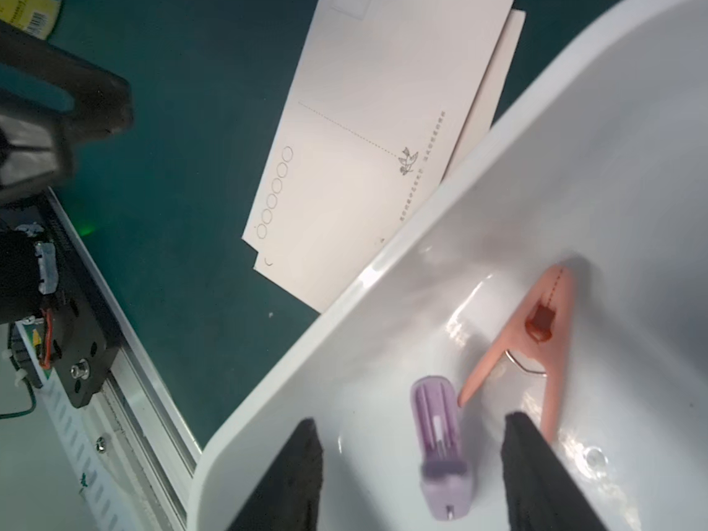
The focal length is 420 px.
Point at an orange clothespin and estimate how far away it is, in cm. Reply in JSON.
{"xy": [536, 332], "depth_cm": 13.8}
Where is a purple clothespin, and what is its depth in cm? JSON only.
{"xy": [445, 469], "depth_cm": 14.5}
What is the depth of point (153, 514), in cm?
25.9
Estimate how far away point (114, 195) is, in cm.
28.2
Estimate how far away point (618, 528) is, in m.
0.137
